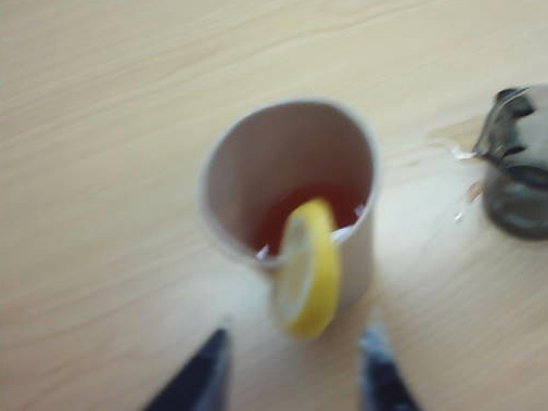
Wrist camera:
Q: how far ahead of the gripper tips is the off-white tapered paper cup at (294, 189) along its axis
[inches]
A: 5.8
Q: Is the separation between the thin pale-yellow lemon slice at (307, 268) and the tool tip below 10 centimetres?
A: yes
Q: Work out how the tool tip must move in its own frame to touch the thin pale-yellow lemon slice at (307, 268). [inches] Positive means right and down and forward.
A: [-0.1, 1.2, 2.2]
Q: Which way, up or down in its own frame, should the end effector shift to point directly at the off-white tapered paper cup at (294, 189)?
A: down
